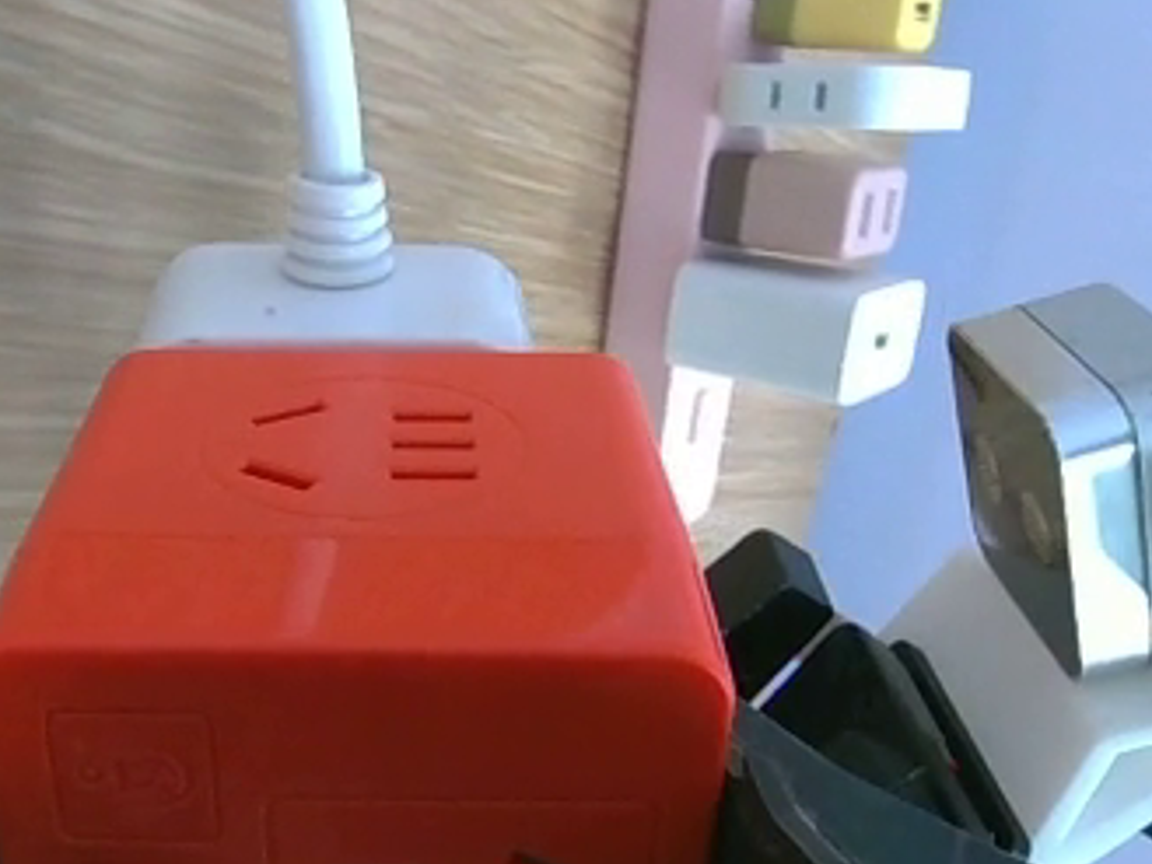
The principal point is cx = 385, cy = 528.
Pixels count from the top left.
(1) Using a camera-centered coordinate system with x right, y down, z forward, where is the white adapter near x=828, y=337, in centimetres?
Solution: (12.2, -5.3, 38.0)
